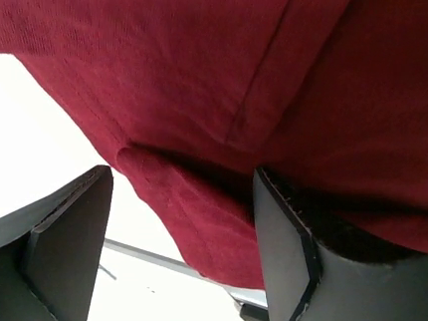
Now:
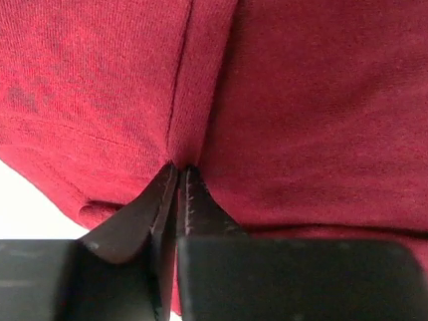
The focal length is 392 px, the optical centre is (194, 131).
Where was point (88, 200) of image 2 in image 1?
[129, 141]
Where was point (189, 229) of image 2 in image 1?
on the gripper
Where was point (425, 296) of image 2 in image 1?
on the gripper
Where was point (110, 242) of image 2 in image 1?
on the gripper
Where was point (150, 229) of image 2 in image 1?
on the gripper
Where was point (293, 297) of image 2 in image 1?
on the gripper
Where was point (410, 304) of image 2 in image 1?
on the gripper
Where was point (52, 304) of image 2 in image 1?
on the gripper
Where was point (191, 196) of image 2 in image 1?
on the gripper
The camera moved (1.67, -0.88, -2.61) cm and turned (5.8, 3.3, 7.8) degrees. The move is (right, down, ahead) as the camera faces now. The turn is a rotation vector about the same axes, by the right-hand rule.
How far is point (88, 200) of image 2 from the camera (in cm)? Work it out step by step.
Match in image 1: (129, 141)
Lens distortion: small
Without the rotation = (129, 141) rotated by (-5.8, -3.3, -7.8) degrees = (110, 192)
Parallax in x = 110 − 88 = 22 px
Pixels from centre = 110 − 194 = -84 px
Depth = (focal length × move right − pixels from centre × move ahead) ÷ parallax = (392 × 1.67 − (-84) × (-2.61)) ÷ 22 = (654.64 − 219.24) ÷ 22 = 435.4 ÷ 22 = 19.8 cm
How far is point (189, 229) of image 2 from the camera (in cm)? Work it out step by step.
Match in image 1: it moves with the camera, so can't triangulate
Estimated depth ≈ 8.5 cm
